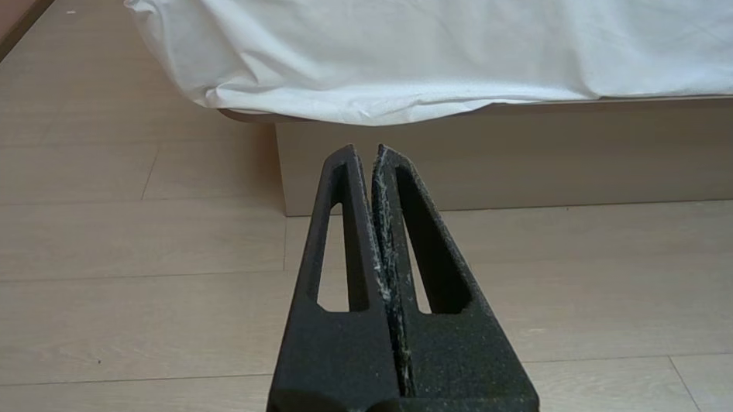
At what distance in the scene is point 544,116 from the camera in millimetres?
874

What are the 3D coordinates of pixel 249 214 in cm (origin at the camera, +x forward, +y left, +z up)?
(99.9, 23.8, -1.6)

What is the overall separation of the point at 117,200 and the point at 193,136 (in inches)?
9.47

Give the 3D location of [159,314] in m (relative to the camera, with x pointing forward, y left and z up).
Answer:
(0.834, 0.352, -0.182)

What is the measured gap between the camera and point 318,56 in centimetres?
70.2

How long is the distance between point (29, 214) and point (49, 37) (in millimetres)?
808

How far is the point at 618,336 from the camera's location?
852 millimetres

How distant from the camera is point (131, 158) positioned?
110.8cm

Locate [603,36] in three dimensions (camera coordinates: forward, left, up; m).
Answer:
(0.701, -0.324, 0.233)

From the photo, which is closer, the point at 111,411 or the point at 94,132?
the point at 111,411

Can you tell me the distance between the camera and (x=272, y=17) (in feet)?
2.156

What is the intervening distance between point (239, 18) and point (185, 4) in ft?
0.248

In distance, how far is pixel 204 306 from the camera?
84.7 cm

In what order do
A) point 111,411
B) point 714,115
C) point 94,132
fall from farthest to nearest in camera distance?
point 94,132 → point 714,115 → point 111,411

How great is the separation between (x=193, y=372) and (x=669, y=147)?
0.918m

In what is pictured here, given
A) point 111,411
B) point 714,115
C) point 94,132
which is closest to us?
point 111,411

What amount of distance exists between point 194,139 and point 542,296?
2.700 ft

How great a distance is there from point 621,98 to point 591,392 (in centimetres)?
43.7

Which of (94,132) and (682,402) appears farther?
(94,132)

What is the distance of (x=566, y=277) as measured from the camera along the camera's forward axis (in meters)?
0.927

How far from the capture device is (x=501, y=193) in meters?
1.007

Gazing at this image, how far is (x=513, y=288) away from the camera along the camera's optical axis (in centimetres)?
90.5
